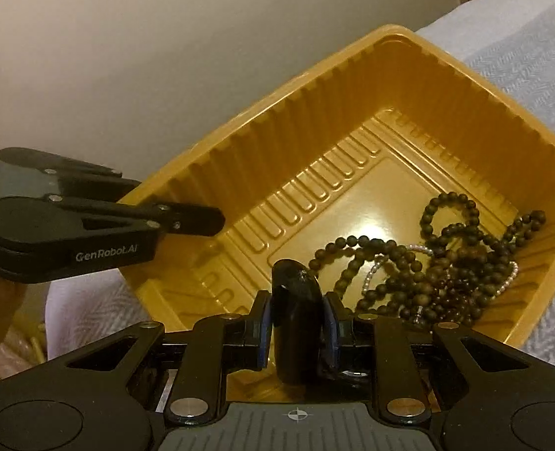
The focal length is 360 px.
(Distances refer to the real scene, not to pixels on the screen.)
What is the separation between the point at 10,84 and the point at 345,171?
123.6 cm

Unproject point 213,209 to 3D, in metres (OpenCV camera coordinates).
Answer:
(-0.040, -0.010, 0.232)

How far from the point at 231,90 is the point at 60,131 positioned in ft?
2.222

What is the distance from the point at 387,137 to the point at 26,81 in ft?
4.017

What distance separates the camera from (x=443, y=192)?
261 mm

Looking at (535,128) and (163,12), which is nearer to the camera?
(535,128)

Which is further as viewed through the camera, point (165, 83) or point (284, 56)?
point (284, 56)

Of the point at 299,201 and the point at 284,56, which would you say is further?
the point at 284,56

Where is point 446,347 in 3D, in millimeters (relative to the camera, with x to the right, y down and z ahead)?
(38, 28, 75)

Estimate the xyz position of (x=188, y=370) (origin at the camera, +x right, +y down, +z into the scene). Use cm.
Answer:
(-1.9, 3.0, 7.1)

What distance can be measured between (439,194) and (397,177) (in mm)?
34

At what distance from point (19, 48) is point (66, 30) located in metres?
0.175

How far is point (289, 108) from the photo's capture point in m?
0.235

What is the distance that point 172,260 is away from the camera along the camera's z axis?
0.234 m

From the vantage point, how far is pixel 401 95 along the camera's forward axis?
28.3cm

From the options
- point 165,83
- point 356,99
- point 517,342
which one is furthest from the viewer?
point 165,83

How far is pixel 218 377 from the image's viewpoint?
69mm

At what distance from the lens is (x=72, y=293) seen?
0.995 feet

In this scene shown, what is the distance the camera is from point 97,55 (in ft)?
3.478

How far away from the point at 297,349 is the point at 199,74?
1.347 metres

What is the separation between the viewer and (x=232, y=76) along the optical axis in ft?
4.479

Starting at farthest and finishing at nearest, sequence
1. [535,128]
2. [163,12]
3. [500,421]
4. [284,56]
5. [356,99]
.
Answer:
[284,56]
[163,12]
[356,99]
[535,128]
[500,421]

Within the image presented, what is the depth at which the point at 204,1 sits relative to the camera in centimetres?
116.0
